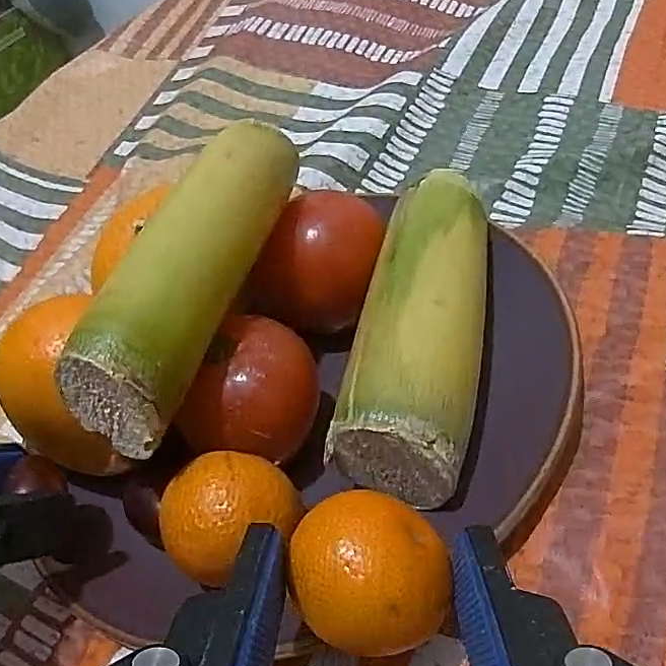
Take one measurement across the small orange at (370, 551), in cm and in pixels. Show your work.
Real span ~ 3.2 cm
Endpoints: (370, 490), (370, 656)
Apparent span = 656 - 490 = 166 px
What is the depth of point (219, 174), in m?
0.17
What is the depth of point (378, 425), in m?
0.14
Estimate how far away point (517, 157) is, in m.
0.29
